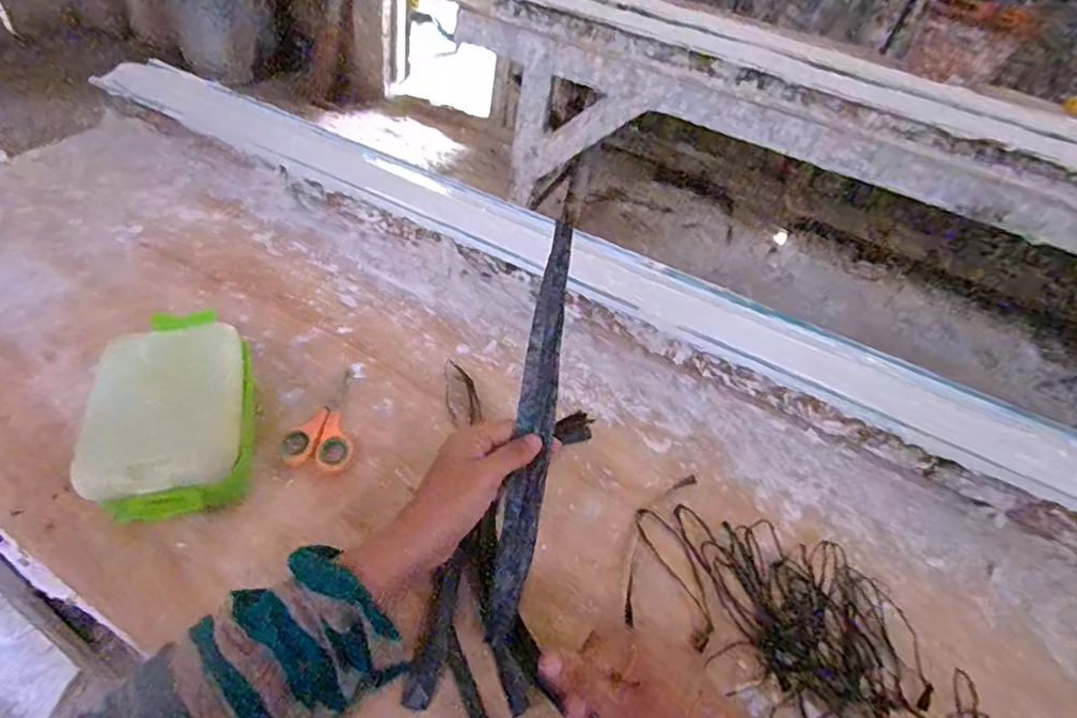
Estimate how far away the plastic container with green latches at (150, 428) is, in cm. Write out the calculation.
Endpoints: (160, 312), (160, 519)
True size ≈ 17.3 cm
Size in the image = 519 - 312 = 207 px
Focal length ≈ 600 px
Distance from the camera = focal length * true size / size in the image = 600 * 17.3 / 207 = 50.1 cm
